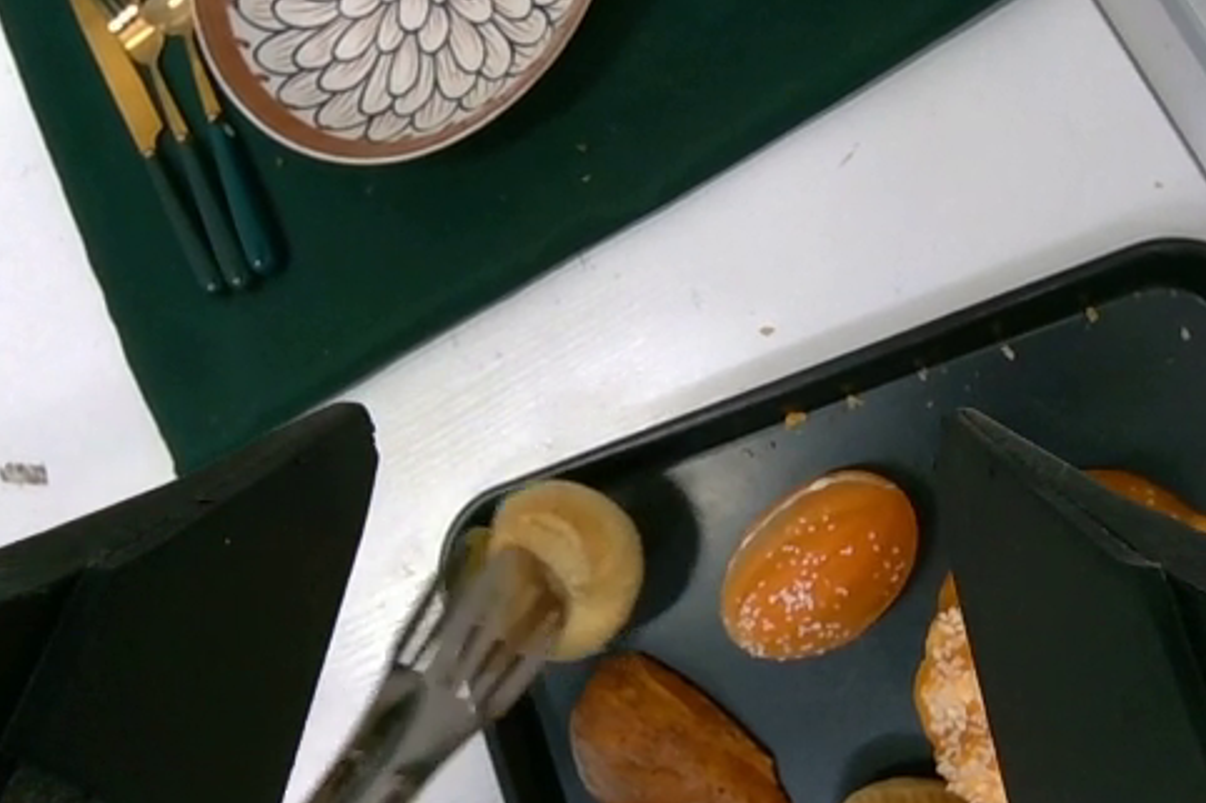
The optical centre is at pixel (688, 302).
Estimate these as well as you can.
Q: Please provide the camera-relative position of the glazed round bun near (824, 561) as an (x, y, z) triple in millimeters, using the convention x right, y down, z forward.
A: (49, 92, 348)
